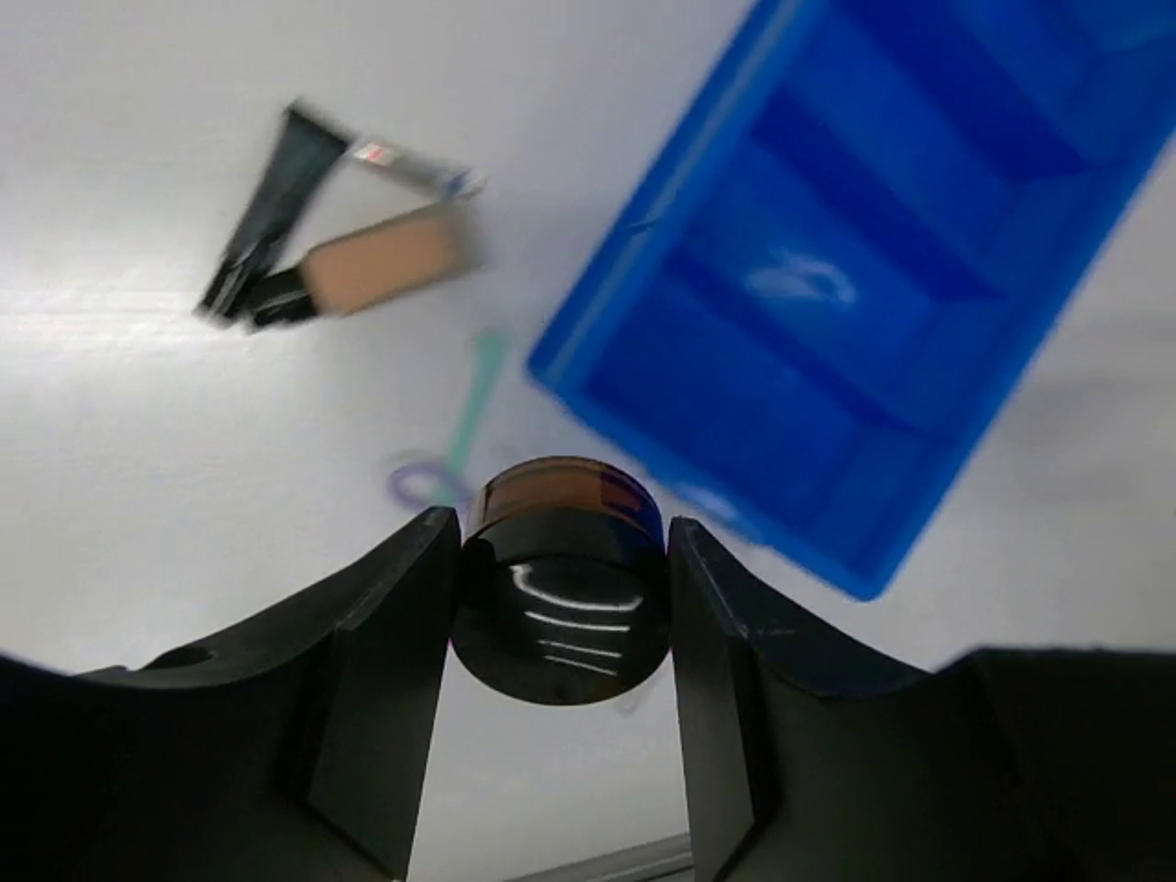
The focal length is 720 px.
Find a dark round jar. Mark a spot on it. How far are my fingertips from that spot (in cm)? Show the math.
Where the fingertips would meet: pixel (558, 528), depth: about 14.9 cm
Dark round jar: pixel (561, 623), depth: about 13.6 cm
Ahead = object depth - fingertip depth = 13.6 - 14.9 = -1.3 cm
Right of the fingertips: about 0.1 cm
Down from the fingertips: about 1.7 cm
Total distance = sqrt(ahead^2 + right^2 + down^2) = sqrt((-1.3)^2 + 0.1^2 + 1.7^2) = 2.1 cm
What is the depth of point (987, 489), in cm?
46.7
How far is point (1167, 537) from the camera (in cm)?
53.1
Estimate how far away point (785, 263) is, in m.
0.39
